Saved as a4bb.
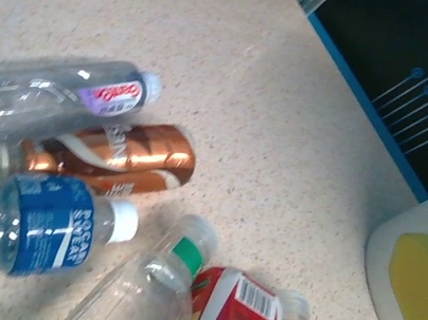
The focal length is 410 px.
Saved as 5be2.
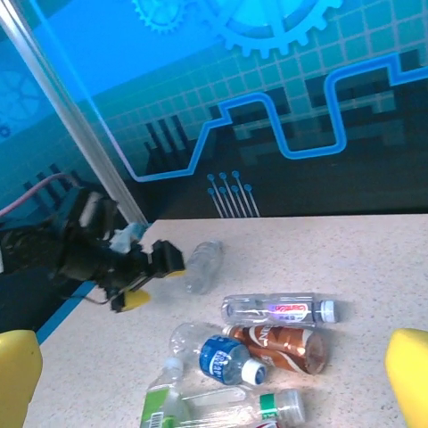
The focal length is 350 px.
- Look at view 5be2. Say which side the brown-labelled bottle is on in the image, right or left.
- right
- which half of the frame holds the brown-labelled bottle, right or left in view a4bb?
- left
